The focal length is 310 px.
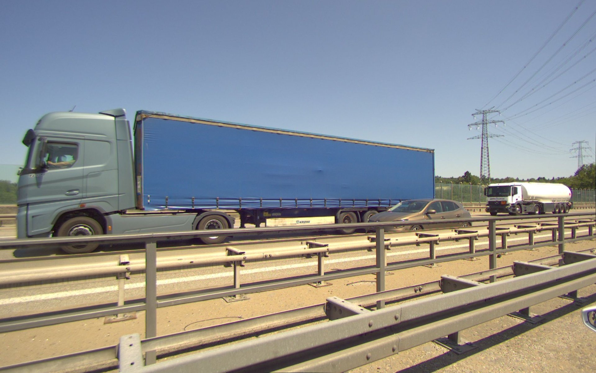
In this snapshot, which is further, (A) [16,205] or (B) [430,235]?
(A) [16,205]

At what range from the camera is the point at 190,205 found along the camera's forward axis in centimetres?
972

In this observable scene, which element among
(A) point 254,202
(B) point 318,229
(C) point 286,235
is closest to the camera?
(A) point 254,202

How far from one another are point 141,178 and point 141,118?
172 centimetres

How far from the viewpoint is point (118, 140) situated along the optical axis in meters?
8.72

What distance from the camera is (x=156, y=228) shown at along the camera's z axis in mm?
9144

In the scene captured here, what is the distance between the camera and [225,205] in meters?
10.3

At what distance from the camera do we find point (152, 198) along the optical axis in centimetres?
915

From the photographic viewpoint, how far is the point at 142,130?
30.0 feet

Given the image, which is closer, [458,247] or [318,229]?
[458,247]

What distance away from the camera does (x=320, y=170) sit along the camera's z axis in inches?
485

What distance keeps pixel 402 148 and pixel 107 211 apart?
1235 centimetres

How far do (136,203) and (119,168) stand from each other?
1.05m

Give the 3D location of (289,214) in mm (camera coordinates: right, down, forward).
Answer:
(-491, 1130, 13827)

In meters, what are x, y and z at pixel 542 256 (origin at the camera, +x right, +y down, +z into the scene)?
(5.27, 1.42, 6.65)

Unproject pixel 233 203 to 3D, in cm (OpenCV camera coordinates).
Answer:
(-229, 49, 1041)

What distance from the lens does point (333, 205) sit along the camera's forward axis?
12631 millimetres

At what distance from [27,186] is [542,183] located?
44.7 meters

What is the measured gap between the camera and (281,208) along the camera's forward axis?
13.1 meters

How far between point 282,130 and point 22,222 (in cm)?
1648

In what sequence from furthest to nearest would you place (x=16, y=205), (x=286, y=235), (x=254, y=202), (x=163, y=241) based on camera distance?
(x=16, y=205) > (x=286, y=235) > (x=254, y=202) > (x=163, y=241)

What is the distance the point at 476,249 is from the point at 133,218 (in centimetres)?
941

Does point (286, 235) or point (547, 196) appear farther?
point (547, 196)
